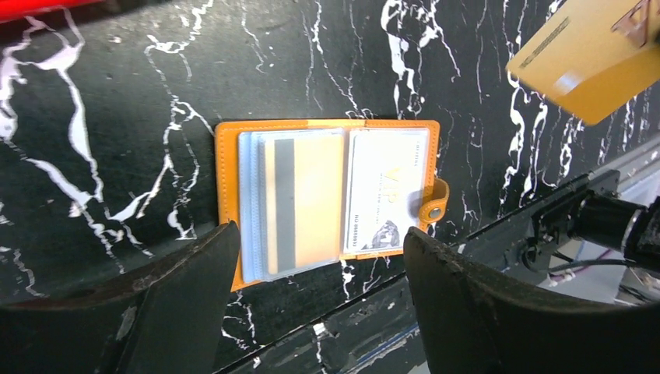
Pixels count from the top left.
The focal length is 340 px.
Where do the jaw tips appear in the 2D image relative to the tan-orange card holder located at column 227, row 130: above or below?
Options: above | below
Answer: below
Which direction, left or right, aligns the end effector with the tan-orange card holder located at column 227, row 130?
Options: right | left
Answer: left
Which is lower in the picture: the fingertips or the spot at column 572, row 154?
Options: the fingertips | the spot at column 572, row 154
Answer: the fingertips
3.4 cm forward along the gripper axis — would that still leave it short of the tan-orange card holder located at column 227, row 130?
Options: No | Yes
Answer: Yes
